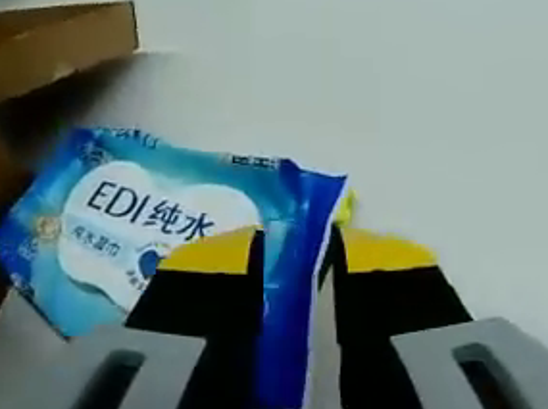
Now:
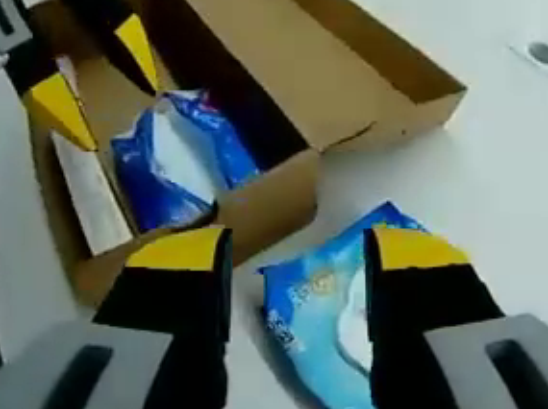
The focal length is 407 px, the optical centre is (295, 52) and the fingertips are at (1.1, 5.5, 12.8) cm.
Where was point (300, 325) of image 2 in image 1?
[38, 275]
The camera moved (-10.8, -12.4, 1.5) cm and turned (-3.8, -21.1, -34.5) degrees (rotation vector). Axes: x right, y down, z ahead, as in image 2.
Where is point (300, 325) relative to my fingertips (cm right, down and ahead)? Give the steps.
Same point in image 1: (38, 275)
Lens distortion: too large to triangulate
Depth: about 18.5 cm
Right of the camera: about 0.3 cm
Down from the camera: about 14.9 cm
From the fingertips = (right, down, depth) - fingertips = (0.3, 14.9, 18.5) - (1.1, 5.5, 12.8) = (-0.8, 9.4, 5.7) cm
Would closing now pinch that exact spot? no
